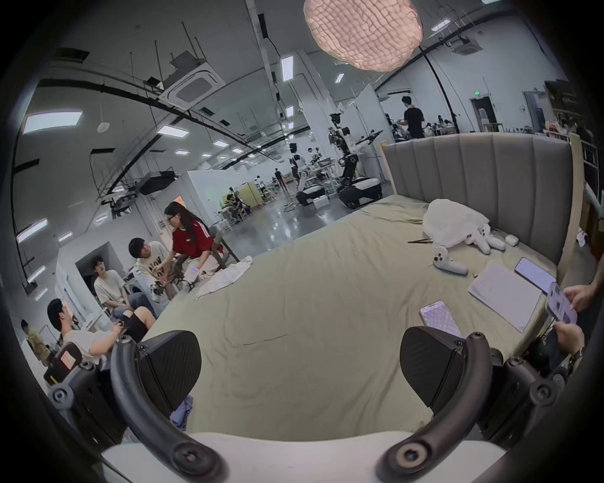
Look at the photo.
> nearer the camera? the spot at (276, 85) or the spot at (453, 285)
The spot at (453, 285).
> Tell me how far it is between the spot at (172, 210) and the spot at (304, 309).
About 1.5 meters.
> nearer the camera? the spot at (304, 309) or the spot at (210, 132)
The spot at (304, 309).
> In the actual world, the spot at (204, 307) is how far from the spot at (274, 147)?
About 7.5 meters.
> how far the spot at (453, 285) from the spot at (210, 132)
About 8.3 meters.
